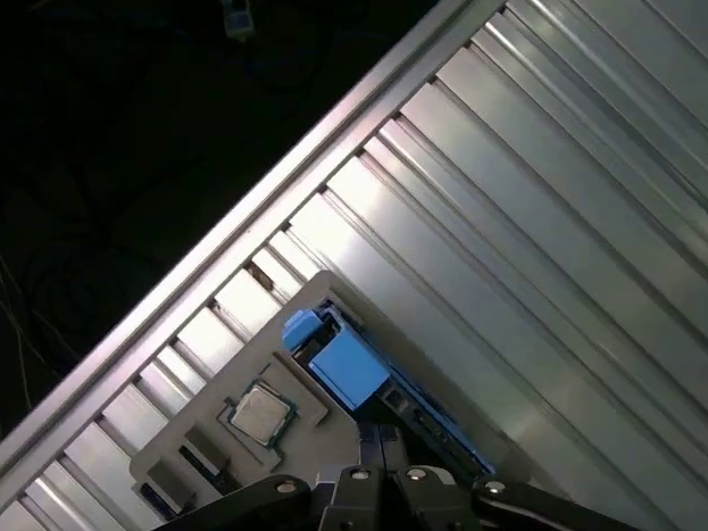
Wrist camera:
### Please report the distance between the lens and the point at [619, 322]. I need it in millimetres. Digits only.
337

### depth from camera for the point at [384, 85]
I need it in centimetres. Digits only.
34.4

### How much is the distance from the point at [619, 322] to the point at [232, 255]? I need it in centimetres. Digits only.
29.6

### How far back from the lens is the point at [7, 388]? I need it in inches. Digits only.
44.2

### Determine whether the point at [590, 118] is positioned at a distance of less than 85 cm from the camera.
Yes.

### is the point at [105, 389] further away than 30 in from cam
No.

